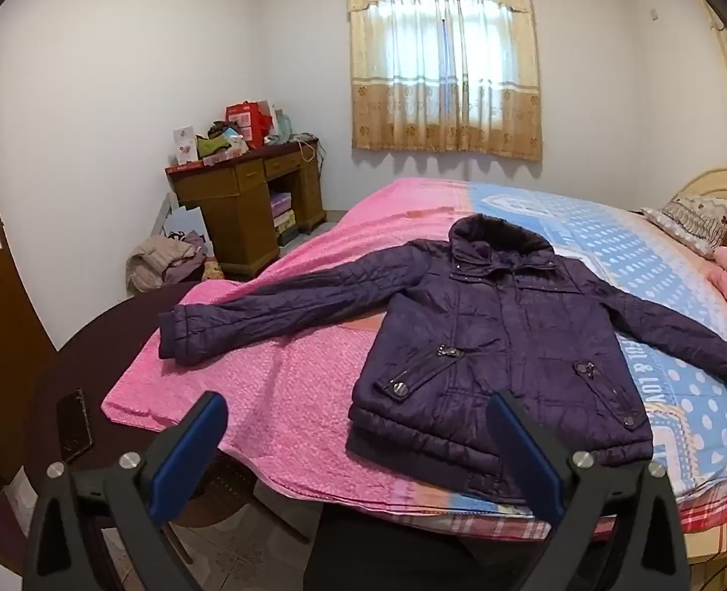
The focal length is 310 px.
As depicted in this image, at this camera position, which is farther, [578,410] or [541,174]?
[541,174]

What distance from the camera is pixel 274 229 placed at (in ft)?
6.392

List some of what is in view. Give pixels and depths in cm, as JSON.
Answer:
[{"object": "dark purple quilted jacket", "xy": [495, 329], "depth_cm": 39.0}, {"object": "cluttered wooden desk", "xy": [246, 199], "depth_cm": 164.7}, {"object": "bed", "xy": [283, 381], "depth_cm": 37.7}, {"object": "dark round table", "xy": [102, 353], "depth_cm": 39.3}]

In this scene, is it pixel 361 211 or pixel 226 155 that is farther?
pixel 226 155

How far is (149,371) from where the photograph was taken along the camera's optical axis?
0.370m

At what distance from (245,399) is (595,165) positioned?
261.0cm

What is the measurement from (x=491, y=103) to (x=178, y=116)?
213.5 cm

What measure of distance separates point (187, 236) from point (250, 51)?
177.0 cm

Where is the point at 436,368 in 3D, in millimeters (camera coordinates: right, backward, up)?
(81, -331, -80)

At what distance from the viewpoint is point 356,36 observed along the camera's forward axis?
1.754 meters

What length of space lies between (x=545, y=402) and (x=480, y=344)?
114 millimetres

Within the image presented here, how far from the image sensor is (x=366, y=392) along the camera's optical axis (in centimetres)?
30.3

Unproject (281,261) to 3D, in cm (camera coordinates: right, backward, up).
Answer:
(-18.6, -69.0, 7.8)

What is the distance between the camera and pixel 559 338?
37.0cm

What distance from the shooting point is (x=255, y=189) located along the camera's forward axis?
5.571 ft

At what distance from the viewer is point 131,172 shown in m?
1.287

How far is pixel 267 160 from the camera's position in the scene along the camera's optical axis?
1756 mm

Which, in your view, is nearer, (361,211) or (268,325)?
(268,325)
